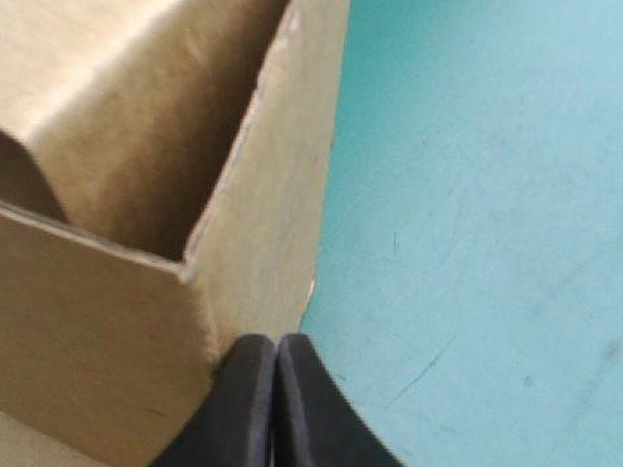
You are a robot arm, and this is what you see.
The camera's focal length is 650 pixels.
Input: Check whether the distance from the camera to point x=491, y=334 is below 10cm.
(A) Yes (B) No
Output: (B) No
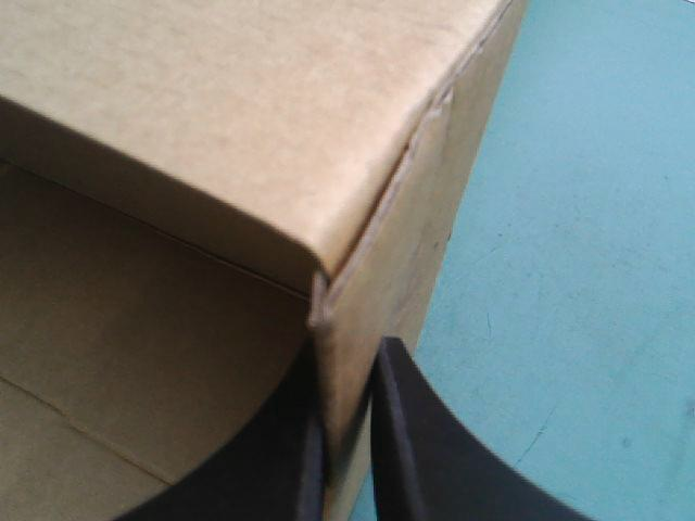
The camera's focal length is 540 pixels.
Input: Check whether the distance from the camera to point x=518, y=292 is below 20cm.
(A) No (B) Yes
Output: (A) No
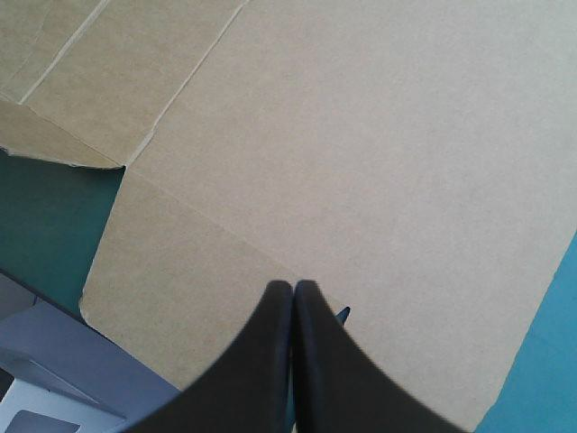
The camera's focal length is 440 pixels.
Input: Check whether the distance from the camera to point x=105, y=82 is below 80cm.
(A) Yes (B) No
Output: (A) Yes
